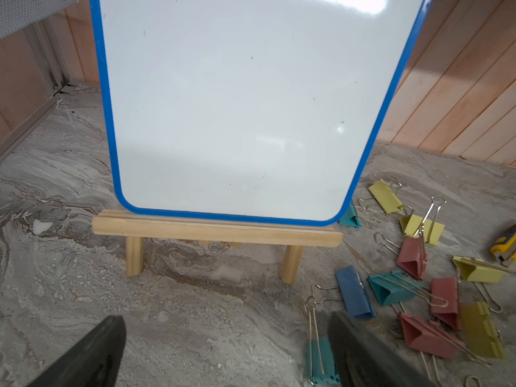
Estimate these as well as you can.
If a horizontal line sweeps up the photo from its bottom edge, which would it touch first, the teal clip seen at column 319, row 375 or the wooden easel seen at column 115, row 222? the teal clip
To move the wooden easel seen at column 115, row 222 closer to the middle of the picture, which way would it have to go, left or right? right
